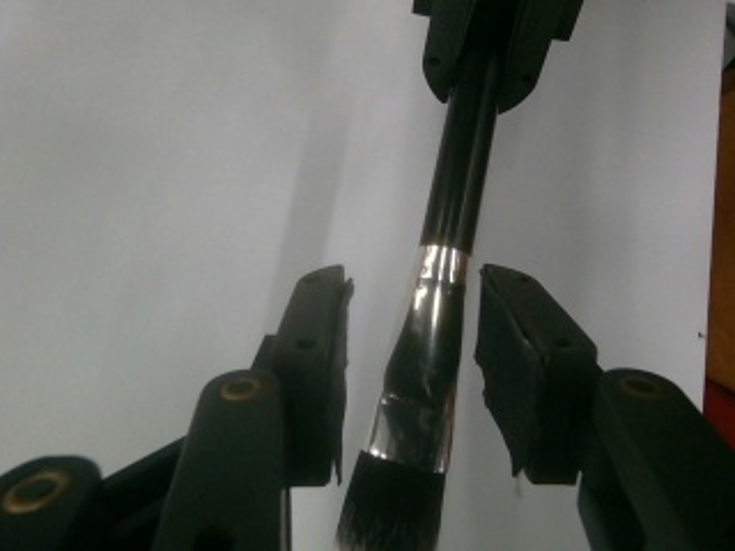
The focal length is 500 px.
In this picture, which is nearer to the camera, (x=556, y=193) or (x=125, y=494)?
(x=125, y=494)

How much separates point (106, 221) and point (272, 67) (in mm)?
81

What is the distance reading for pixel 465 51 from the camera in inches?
4.76

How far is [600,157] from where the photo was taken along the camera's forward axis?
0.618 ft

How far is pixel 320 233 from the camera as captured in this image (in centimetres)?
17.1

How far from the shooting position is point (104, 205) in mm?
165

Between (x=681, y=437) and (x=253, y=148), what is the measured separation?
154mm

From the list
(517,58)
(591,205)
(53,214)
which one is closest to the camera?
(517,58)

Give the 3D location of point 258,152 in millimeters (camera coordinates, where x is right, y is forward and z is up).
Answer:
(-39, 176, 43)

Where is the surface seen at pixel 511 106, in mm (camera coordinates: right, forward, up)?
(37, 127, 43)

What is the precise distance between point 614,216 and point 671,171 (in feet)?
0.106

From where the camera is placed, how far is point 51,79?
6.87 inches

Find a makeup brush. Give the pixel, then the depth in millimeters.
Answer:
(446, 230), 107 millimeters

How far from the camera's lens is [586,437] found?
7.3cm

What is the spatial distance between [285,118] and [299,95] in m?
0.011

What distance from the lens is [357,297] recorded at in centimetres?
16.6

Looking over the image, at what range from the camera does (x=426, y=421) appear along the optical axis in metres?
0.091

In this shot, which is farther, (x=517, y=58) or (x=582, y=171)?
(x=582, y=171)
